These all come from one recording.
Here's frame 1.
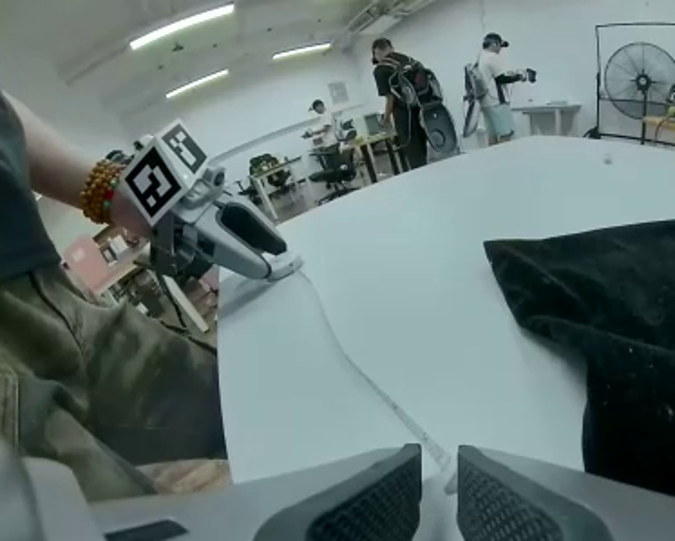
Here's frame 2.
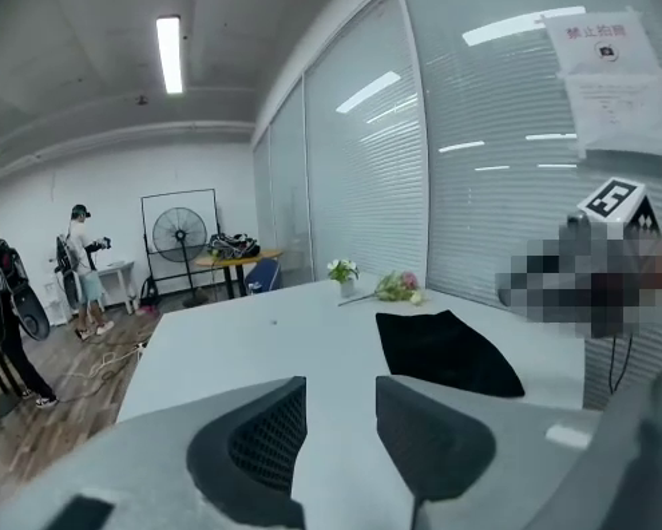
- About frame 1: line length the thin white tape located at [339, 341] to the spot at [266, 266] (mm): 161
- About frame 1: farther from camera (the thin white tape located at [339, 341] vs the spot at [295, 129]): spot at [295, 129]
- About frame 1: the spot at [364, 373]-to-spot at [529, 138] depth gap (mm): 562
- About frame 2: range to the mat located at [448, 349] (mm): 382
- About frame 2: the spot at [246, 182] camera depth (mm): 3545
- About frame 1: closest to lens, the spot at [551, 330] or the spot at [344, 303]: spot at [551, 330]
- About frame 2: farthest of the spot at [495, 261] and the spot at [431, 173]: spot at [431, 173]
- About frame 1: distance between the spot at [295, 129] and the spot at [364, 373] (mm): 6997
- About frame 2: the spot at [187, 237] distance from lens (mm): 2843
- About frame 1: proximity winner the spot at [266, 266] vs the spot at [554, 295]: spot at [554, 295]
